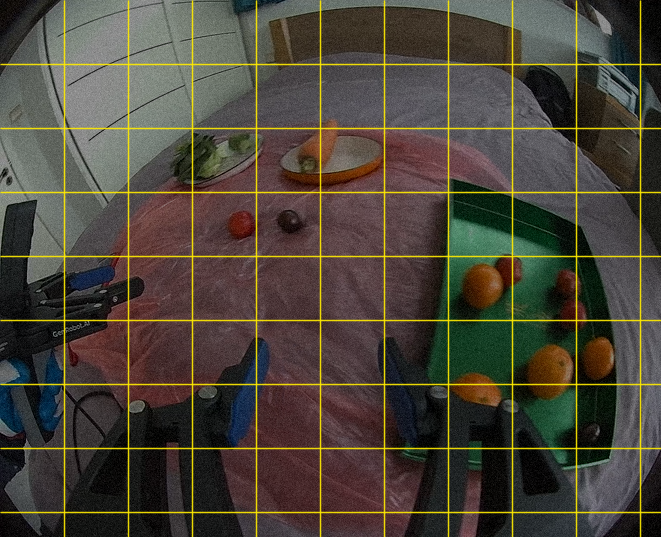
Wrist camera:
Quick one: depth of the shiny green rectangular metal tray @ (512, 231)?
around 24.7 cm
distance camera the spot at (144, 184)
around 50.1 cm
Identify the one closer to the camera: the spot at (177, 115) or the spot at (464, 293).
the spot at (464, 293)
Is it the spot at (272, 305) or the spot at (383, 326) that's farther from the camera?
the spot at (272, 305)
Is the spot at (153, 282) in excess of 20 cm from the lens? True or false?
true
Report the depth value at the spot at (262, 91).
around 92.6 cm
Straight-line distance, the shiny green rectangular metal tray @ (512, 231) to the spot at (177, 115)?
around 144.9 cm
